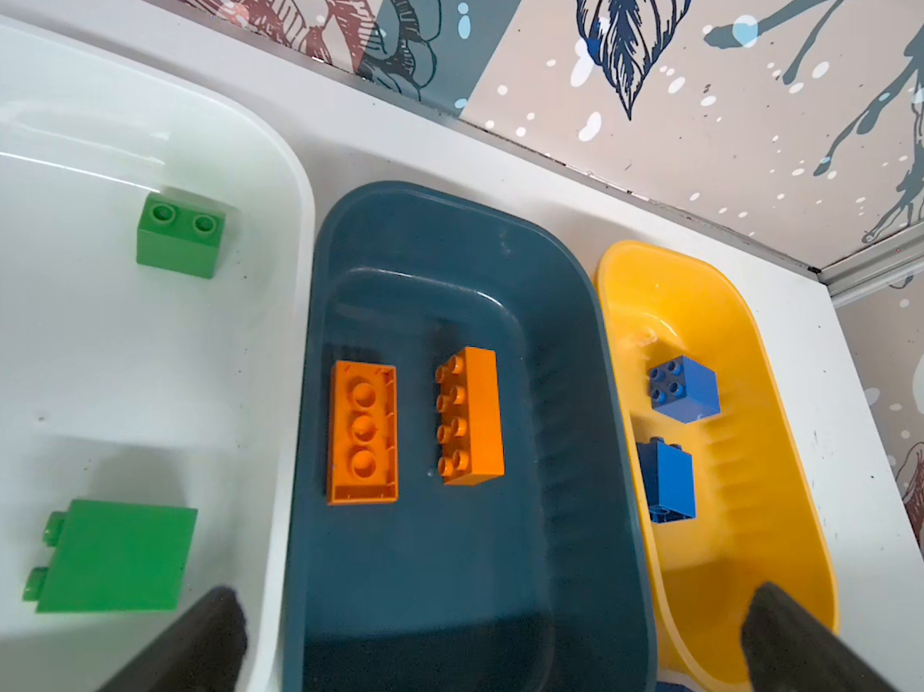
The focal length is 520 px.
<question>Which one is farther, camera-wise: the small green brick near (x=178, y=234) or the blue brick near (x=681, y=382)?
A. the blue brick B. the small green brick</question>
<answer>A</answer>
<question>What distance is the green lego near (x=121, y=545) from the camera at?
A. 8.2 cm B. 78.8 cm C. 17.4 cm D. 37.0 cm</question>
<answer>C</answer>
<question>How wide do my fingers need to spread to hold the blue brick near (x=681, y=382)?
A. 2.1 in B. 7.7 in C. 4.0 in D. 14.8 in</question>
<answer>A</answer>
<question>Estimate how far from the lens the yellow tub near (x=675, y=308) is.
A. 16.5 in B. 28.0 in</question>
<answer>A</answer>
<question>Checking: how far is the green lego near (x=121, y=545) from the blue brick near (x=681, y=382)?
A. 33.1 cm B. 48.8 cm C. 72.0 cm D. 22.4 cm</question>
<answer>A</answer>
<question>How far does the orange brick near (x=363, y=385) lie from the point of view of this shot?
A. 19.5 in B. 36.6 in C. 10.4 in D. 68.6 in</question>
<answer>C</answer>
